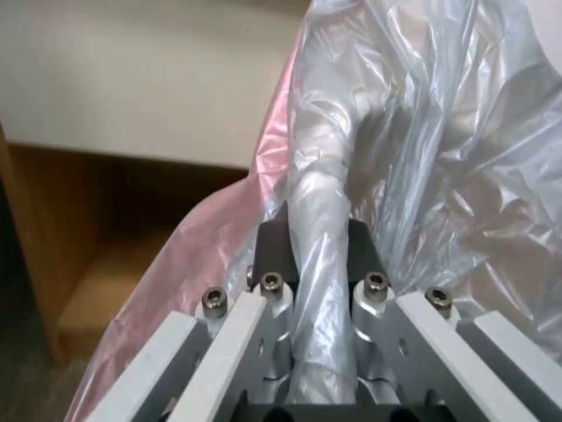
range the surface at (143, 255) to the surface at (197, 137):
29.6 cm.
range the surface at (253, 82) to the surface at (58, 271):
34.8 cm.
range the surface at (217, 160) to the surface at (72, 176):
25.8 cm.
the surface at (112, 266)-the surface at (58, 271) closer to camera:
The surface at (58, 271).
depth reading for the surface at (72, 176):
41.9 cm.
